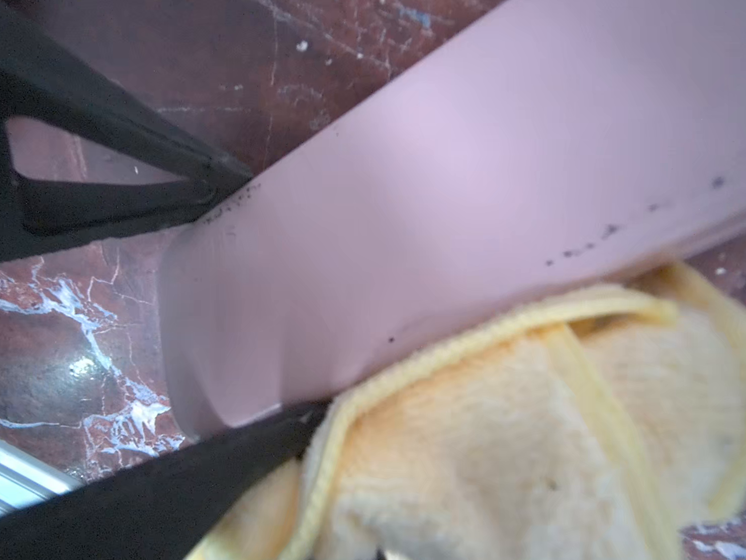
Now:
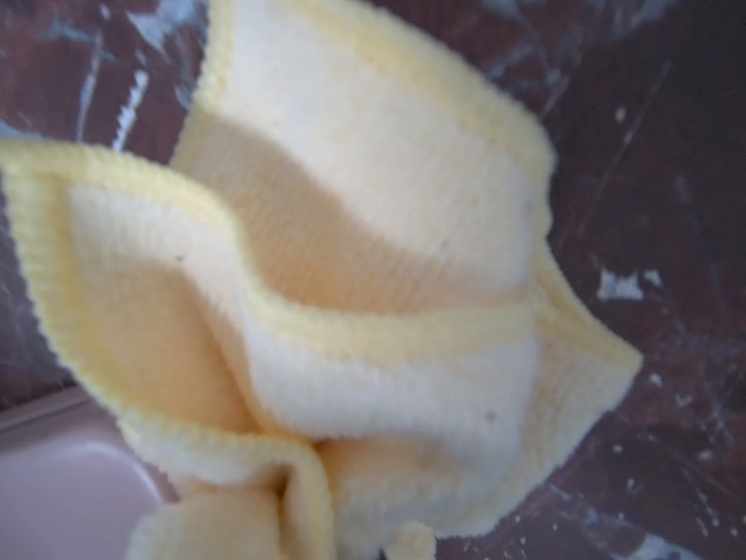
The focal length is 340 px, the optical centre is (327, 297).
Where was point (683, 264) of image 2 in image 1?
out of view
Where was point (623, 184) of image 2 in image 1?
out of view
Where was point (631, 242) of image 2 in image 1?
out of view
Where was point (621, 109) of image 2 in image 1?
out of view
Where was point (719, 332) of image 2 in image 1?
out of view
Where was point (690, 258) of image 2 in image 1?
out of view
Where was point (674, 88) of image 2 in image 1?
out of view
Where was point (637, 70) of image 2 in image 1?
out of view
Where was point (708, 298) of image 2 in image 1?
out of view
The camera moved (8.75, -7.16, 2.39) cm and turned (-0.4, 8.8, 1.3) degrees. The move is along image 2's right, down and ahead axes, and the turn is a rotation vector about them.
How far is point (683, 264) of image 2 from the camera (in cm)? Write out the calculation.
Same point in image 1: out of view, so can't triangulate
Depth ≈ 8.4 cm
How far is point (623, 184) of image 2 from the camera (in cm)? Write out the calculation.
Same point in image 1: out of view, so can't triangulate
Depth ≈ 7.9 cm
